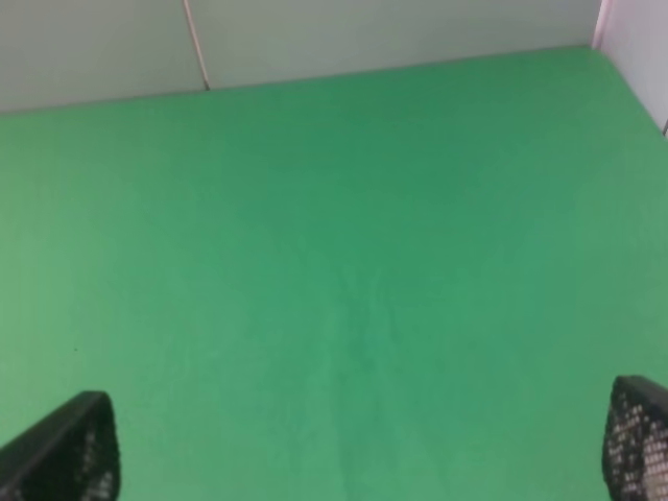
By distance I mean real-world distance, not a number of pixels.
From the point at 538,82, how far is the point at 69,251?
0.453 meters

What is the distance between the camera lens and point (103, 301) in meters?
0.477

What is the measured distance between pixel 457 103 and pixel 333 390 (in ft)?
1.070

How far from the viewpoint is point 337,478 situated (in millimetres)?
368

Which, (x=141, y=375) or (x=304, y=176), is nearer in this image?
(x=141, y=375)

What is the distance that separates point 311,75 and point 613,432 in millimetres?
587

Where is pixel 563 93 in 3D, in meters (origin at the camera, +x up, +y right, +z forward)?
(0.149, 0.214, 0.604)

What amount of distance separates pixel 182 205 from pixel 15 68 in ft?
0.788

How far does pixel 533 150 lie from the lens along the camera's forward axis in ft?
1.809

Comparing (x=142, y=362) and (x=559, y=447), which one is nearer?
(x=559, y=447)

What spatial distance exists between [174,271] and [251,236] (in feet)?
0.214

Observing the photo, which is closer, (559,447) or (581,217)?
(559,447)

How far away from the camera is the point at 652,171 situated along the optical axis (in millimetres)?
522

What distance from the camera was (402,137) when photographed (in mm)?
580

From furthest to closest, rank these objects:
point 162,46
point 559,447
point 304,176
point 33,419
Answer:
point 162,46 > point 304,176 > point 33,419 > point 559,447

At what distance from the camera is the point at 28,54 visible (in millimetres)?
613

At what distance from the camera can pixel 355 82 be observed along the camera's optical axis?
645 millimetres

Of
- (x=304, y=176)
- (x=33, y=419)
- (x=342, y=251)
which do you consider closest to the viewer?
(x=33, y=419)

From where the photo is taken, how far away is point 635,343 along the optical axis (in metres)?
0.413

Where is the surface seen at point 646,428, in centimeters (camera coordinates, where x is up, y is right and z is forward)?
(-2.8, 4.9, 10.1)

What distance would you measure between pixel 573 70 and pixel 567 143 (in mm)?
116

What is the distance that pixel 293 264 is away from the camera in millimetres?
485

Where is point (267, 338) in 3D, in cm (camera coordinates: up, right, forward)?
(-6.0, -4.7, 44.0)
